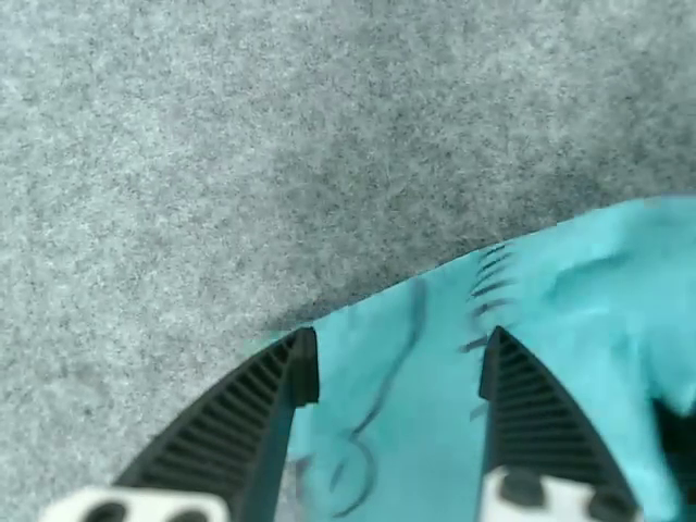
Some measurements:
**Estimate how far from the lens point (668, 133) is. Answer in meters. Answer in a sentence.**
Point (668, 133) has a depth from the camera of 0.185 m.

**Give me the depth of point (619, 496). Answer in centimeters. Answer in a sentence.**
Point (619, 496) sits 7.3 cm from the camera.

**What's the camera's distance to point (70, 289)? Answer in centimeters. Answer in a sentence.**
Point (70, 289) is at a depth of 18.6 cm.

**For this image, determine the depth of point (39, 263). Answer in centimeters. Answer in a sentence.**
Along the camera's viewing axis, point (39, 263) is 18.7 cm out.

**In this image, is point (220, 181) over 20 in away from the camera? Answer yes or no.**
No

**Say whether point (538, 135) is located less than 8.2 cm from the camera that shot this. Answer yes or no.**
No

